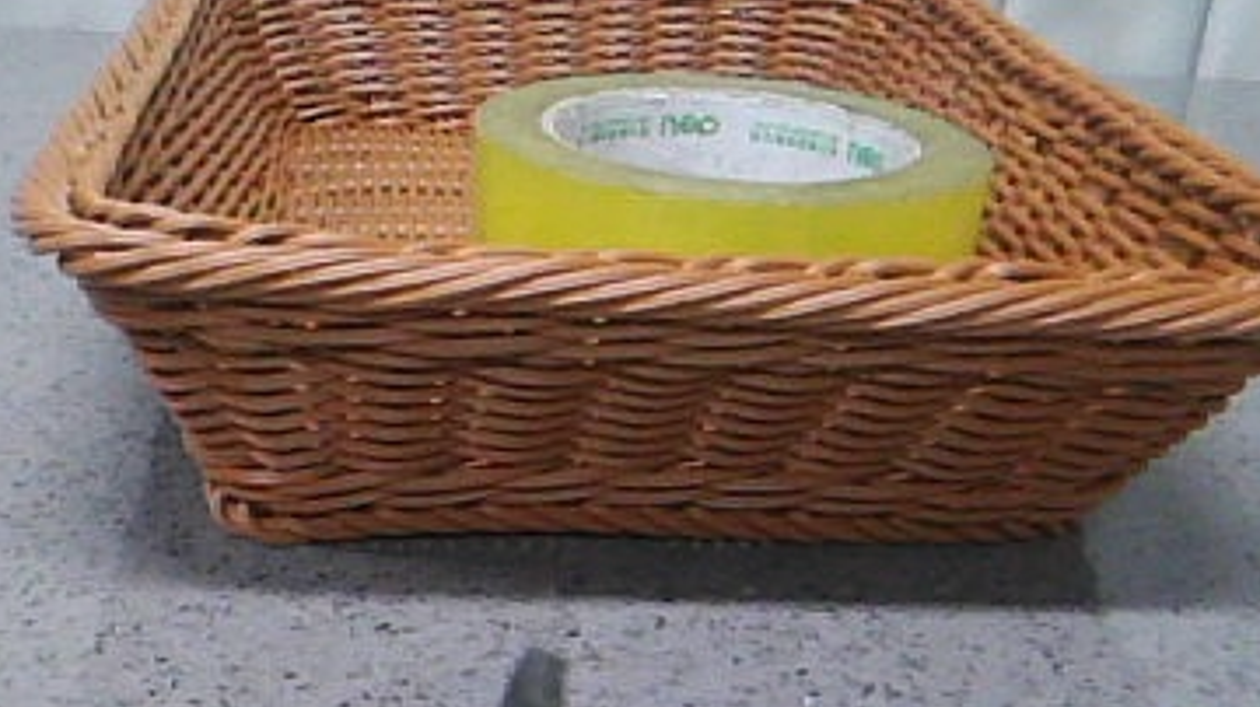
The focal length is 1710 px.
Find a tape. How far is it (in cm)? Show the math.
Pixel: (848, 194)
Endpoints: (478, 158), (988, 172)
Size in the image = sqrt((988 - 478)^2 + (172 - 158)^2) = 510 px
Real size ≈ 10.3 cm
Depth = focal length * real size / size in the image = 1710 * 10.3 / 510 = 34.5 cm
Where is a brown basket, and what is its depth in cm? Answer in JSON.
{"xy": [250, 194], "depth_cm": 45.8}
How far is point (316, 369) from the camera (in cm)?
28.8
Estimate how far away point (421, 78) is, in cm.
57.2
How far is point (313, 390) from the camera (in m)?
0.294
